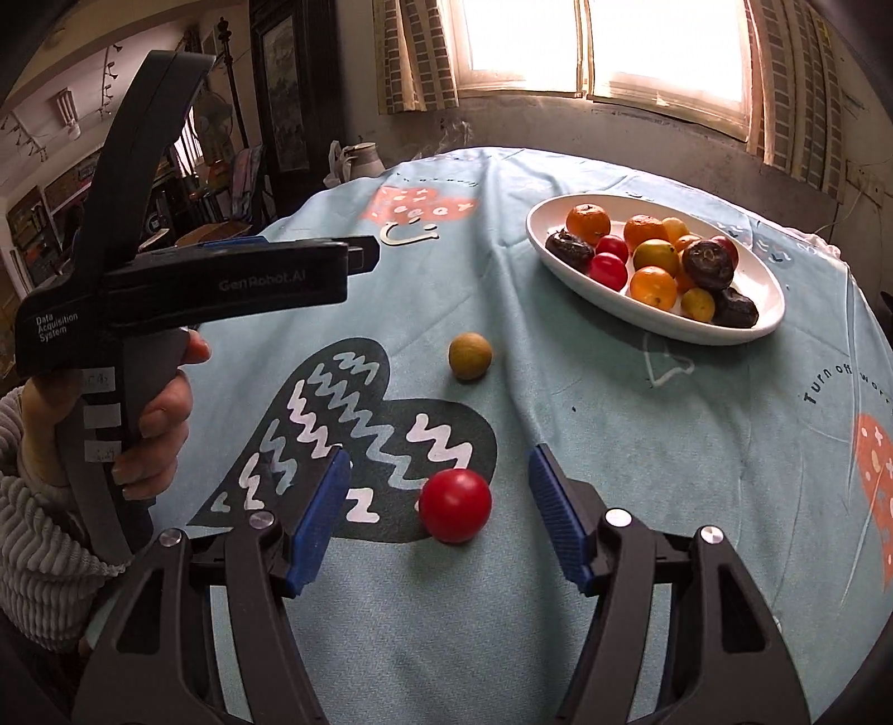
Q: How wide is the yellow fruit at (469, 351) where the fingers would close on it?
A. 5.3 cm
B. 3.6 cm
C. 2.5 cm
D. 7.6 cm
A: C. 2.5 cm
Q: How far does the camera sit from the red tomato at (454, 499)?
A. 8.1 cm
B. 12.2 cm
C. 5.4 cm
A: B. 12.2 cm
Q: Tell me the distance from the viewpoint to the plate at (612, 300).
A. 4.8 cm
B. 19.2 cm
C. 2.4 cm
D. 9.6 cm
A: B. 19.2 cm
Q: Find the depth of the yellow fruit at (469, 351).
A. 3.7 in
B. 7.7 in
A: B. 7.7 in
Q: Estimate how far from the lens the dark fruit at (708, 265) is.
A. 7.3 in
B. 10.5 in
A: A. 7.3 in
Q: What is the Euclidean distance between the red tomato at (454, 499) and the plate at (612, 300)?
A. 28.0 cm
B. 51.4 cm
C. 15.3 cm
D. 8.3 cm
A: C. 15.3 cm
